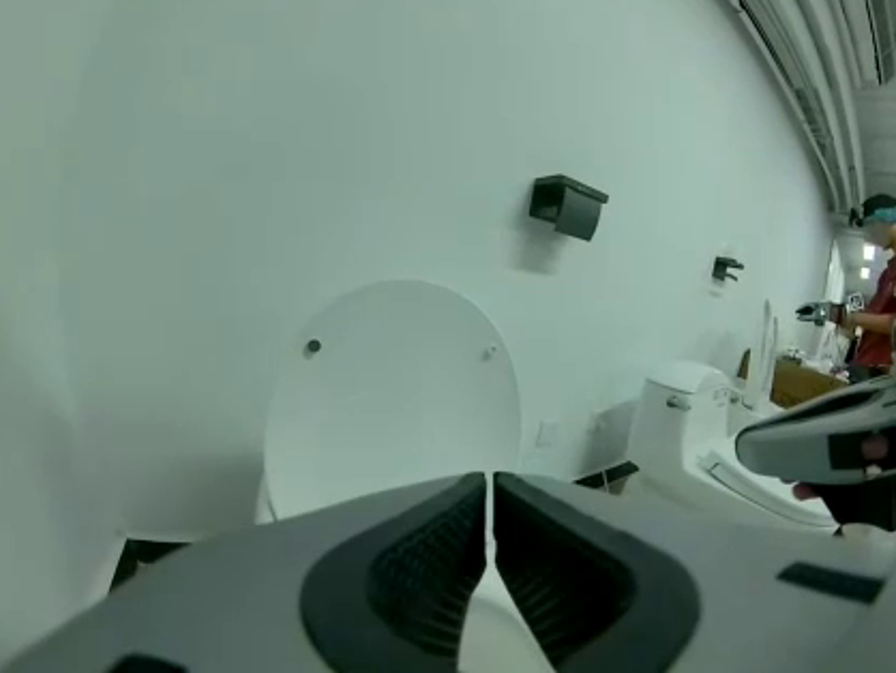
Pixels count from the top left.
(1) Of the raised lid @ (395, 393) and the black wall holder @ (564, 204), which has the smaller depth?
Solution: the raised lid
(2) I'm curious how long the black wall holder @ (564, 204) is.
Solution: 18.5 centimetres
(3) For the log: distance between the black wall holder @ (564, 204) and the raised lid @ (395, 393)?
Solution: 57.2 centimetres
